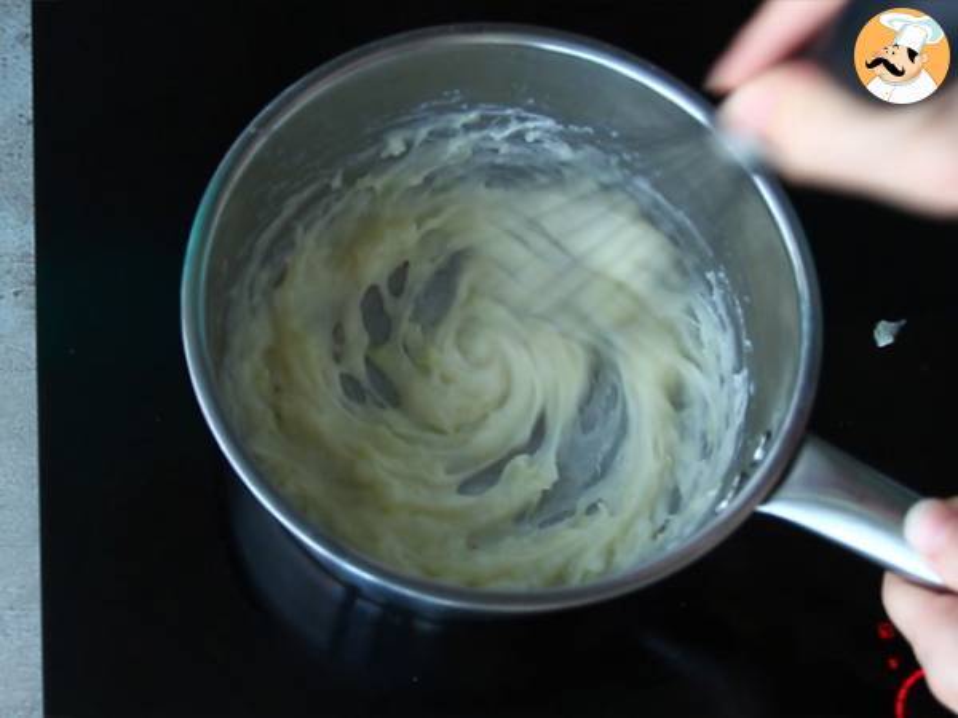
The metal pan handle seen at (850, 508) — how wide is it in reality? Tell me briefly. The metal pan handle seen at (850, 508) measures 0.022 m across.
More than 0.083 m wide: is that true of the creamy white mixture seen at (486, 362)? Yes
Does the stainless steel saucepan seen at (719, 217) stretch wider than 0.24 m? No
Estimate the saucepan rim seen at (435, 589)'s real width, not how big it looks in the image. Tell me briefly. Width-wise, the saucepan rim seen at (435, 589) comes in at 0.170 m.
